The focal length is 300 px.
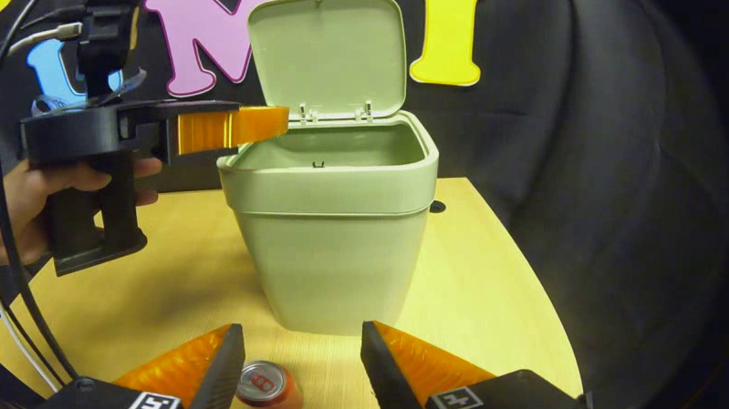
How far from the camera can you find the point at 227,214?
2.050ft

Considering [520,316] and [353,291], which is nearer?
[353,291]

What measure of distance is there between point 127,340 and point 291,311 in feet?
0.926

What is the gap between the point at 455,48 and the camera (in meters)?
0.477

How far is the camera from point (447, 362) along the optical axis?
0.104m

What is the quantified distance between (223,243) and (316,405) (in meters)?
0.399

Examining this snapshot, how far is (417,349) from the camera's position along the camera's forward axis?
0.117 meters

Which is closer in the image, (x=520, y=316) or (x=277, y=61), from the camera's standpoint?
(x=277, y=61)

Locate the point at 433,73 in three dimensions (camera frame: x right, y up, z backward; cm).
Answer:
(15.0, 28.6, -51.5)

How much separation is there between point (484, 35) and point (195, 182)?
2.703ft

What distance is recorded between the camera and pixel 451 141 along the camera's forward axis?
650 mm

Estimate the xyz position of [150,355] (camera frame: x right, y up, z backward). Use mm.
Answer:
(-288, -252, -280)

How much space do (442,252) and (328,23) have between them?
43.7 centimetres

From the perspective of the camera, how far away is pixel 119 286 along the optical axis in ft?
1.276

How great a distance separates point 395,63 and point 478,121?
363mm

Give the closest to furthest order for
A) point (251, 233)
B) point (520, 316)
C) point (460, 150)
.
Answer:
point (251, 233)
point (520, 316)
point (460, 150)

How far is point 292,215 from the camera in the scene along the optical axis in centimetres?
23.4

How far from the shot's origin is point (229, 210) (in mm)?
642

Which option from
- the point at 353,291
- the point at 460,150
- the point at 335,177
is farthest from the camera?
the point at 460,150

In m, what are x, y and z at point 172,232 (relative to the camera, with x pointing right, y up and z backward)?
(-0.423, -0.073, -0.553)

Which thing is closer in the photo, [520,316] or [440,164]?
[520,316]

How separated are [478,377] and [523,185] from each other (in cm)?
77.5

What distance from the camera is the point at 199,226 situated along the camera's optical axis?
58.0 centimetres
